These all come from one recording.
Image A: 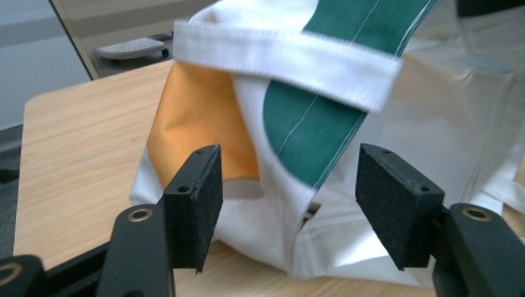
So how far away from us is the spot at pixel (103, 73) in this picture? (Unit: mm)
1726 millimeters
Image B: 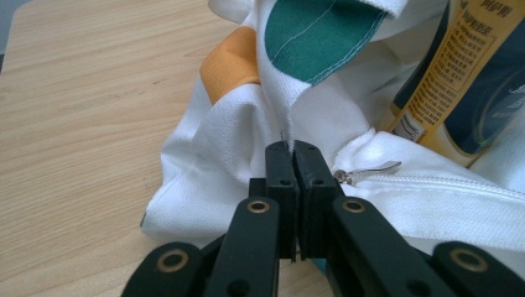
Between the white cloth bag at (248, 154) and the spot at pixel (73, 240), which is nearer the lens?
the white cloth bag at (248, 154)
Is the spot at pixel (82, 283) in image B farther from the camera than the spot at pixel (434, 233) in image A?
yes
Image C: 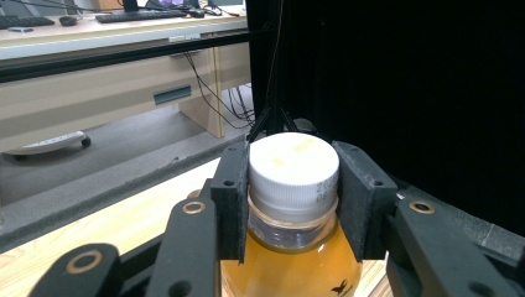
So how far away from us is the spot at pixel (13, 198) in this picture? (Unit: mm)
1313 millimeters
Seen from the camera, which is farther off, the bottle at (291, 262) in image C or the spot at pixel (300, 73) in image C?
the spot at pixel (300, 73) in image C
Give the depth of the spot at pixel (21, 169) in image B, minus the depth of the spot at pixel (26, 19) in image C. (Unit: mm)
-1000 millimeters
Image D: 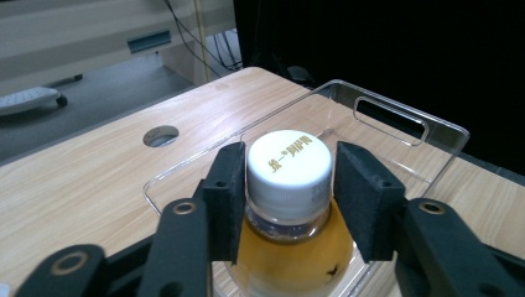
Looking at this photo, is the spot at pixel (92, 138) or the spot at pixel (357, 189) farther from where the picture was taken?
the spot at pixel (92, 138)
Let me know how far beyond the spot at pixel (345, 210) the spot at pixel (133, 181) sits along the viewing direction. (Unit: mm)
225 millimeters
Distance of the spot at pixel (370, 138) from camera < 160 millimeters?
no
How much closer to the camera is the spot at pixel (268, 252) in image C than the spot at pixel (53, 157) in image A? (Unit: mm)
249 millimeters
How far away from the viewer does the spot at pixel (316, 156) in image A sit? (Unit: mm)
125 millimeters
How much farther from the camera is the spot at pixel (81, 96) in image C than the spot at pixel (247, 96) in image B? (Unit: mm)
1105 millimeters
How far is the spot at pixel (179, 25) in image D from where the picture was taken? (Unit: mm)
1357 millimeters
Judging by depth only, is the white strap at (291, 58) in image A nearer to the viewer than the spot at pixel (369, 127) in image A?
yes
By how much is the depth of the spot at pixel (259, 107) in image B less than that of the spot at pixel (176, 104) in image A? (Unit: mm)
87 millimeters
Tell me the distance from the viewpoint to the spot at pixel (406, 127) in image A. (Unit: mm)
309 millimeters
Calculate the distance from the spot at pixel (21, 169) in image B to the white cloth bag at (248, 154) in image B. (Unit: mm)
178 millimeters
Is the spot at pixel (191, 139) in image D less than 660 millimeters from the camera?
yes
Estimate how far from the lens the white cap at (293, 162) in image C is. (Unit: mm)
87 millimeters
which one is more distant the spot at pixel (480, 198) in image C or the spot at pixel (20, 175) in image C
the spot at pixel (20, 175) in image C
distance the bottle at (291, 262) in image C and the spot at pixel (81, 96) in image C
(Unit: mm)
1421 millimeters
